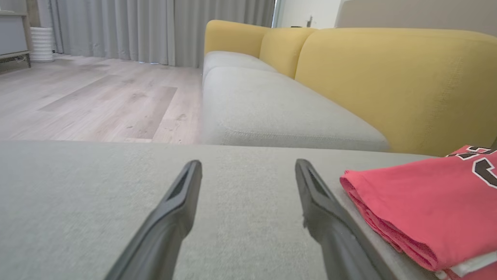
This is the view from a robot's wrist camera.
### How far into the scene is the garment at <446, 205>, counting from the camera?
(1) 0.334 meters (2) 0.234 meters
(2)

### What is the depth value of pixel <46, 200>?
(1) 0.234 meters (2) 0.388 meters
(1)

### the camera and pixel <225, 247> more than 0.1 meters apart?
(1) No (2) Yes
(2)

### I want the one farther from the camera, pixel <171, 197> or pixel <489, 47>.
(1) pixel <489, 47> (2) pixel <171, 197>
(1)

